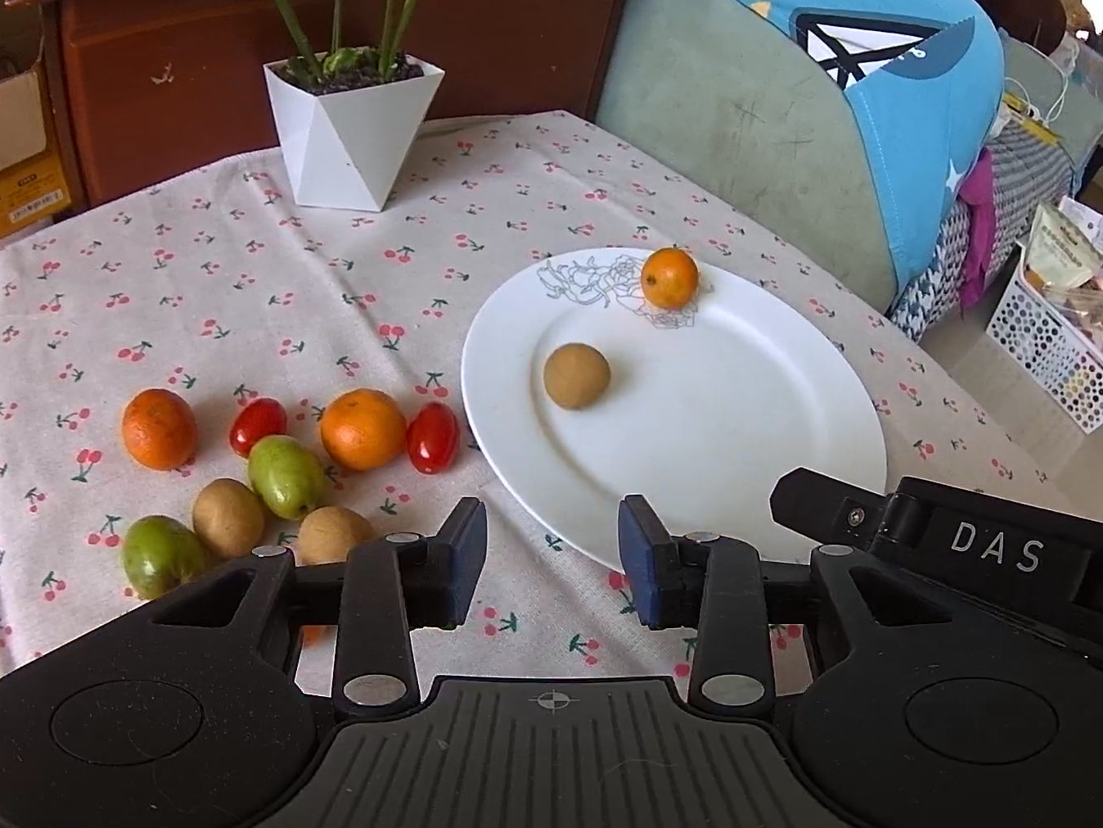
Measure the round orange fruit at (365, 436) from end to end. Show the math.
Real size: about 3.1 cm
Opposite edges: (345, 394), (380, 466)
Apparent size = sqrt((380 - 345)^2 + (466 - 394)^2) = 80 px
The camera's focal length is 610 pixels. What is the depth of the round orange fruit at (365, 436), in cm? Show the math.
Depth = focal length * real size / apparent size = 610 * 3.1 / 80 = 23.6 cm
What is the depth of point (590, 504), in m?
0.226
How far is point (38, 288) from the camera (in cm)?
25.2
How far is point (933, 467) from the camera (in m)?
0.289
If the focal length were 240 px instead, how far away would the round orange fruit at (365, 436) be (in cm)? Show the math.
Depth = focal length * real size / apparent size = 240 * 3.1 / 80 = 9.3 cm
